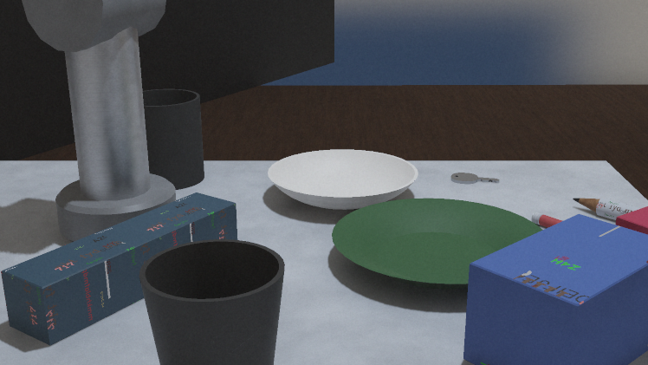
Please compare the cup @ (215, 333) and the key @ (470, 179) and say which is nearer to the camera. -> cup
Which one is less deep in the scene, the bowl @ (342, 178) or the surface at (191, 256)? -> surface at (191, 256)
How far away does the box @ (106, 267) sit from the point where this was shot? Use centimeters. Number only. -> 53.5
